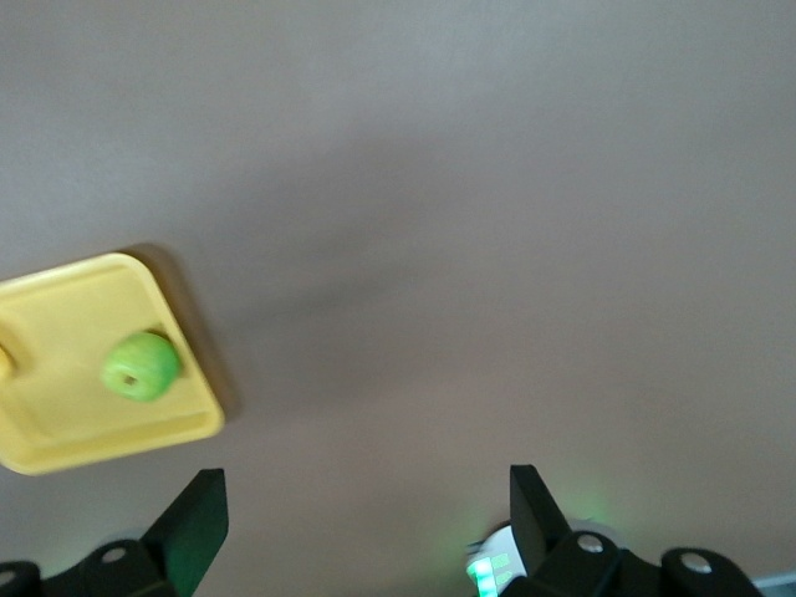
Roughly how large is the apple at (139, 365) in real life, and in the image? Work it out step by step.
Physical size ≈ 7.5 cm
Edges: (118, 344), (164, 391)
Apparent size = √((164 - 118)² + (391 - 344)²) = 66 px
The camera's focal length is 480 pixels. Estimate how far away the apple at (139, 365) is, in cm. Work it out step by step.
Distance = focal length × physical size / apparent size = 480 × 7.5 / 66 = 54.5 cm
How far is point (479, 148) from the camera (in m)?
0.51
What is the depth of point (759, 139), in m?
0.50
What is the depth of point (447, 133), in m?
0.50
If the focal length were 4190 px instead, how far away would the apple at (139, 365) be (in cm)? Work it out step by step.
Distance = focal length × physical size / apparent size = 4190 × 7.5 / 66 = 476.1 cm
